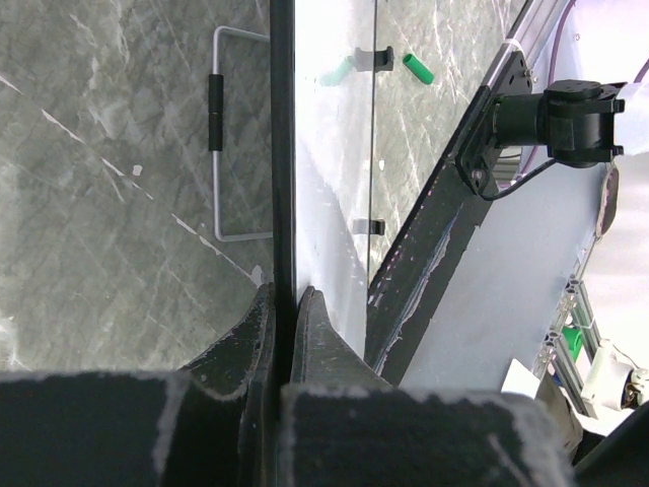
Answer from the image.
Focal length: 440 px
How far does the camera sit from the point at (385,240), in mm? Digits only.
469

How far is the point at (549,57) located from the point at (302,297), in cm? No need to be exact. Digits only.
70

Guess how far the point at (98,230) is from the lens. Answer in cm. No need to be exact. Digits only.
27

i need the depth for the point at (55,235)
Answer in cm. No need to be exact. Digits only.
25

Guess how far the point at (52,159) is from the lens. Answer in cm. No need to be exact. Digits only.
25

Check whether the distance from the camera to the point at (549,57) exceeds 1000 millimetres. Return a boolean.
false

